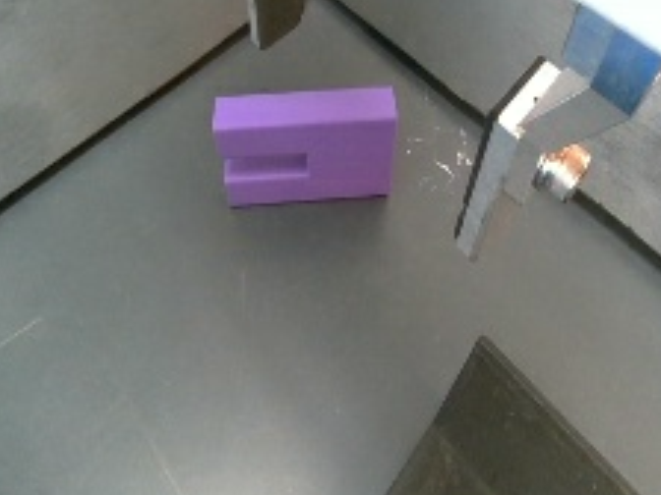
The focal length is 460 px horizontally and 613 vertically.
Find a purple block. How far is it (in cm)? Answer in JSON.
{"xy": [308, 145], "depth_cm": 25.6}
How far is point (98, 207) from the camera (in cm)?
28.8
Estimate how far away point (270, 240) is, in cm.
27.7
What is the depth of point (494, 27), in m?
0.311
